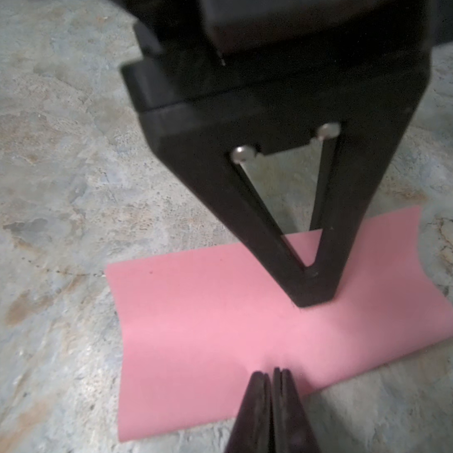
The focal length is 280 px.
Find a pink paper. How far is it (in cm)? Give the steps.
Pixel: (211, 321)
Edge pixels: (124, 351), (439, 291)
Size in pixels = sqrt((439 - 124)^2 + (351 - 291)^2) = 321 px
Physical size ≈ 12.7 cm
Distance = focal length * physical size / size in pixels = 280 * 12.7 / 321 = 11.1 cm
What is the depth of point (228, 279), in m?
0.116
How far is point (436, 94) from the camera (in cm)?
19.6
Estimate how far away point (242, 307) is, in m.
0.111
